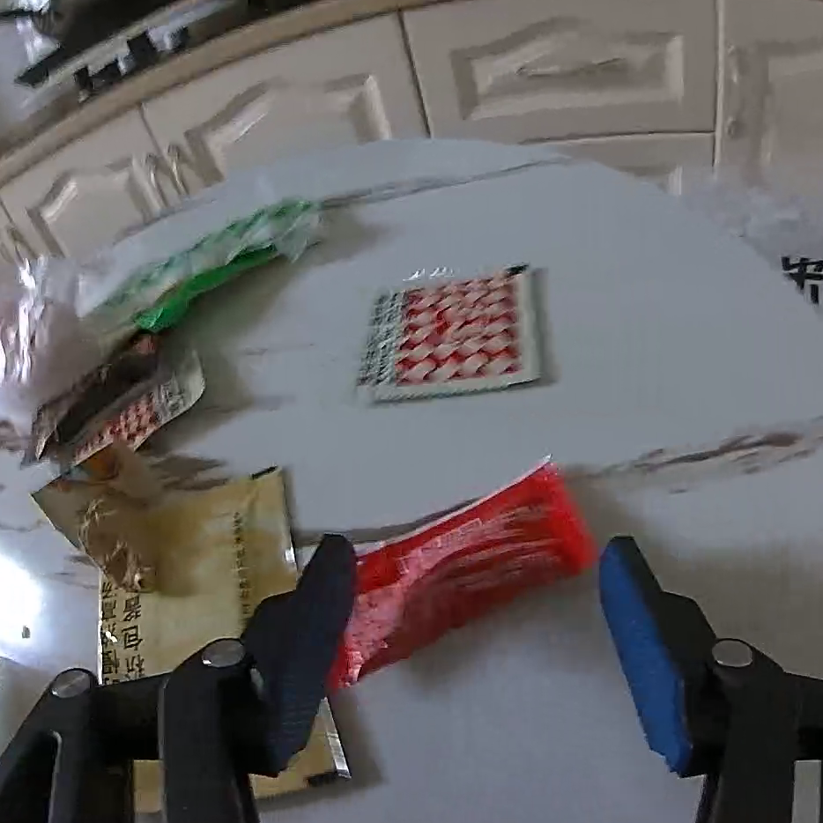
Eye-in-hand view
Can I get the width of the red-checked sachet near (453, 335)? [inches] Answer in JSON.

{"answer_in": 2.8}

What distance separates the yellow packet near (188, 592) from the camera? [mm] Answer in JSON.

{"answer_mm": 154}

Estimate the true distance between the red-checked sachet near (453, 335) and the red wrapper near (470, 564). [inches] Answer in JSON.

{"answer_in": 4.2}

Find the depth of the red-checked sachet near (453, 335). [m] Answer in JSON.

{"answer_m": 0.215}

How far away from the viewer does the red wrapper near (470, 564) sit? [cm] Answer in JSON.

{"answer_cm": 13.4}

